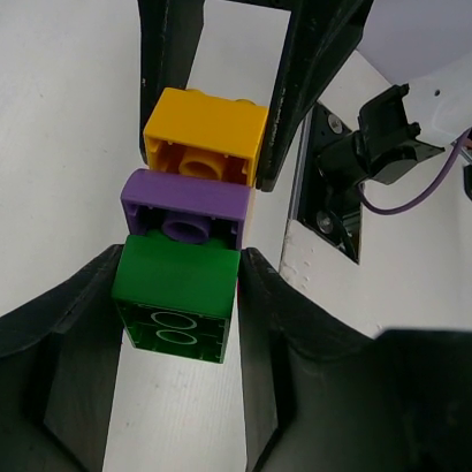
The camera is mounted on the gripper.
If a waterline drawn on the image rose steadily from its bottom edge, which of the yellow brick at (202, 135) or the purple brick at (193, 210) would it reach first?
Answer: the purple brick
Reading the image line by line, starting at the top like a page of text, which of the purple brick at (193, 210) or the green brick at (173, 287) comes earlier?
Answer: the purple brick
